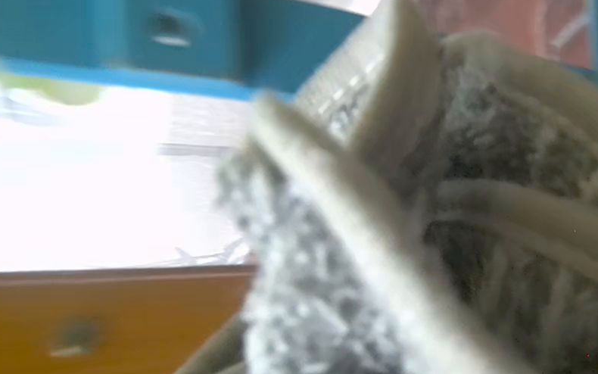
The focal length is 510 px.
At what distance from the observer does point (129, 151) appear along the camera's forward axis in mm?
591

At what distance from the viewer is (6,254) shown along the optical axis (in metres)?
0.822

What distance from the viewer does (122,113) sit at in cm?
53.2

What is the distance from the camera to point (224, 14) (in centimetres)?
11.0

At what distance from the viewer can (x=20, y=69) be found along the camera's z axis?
0.107 m

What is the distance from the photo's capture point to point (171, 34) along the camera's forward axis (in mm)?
108

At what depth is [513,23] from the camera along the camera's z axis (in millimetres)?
219

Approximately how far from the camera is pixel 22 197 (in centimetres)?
67.3

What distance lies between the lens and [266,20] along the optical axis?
0.117 meters
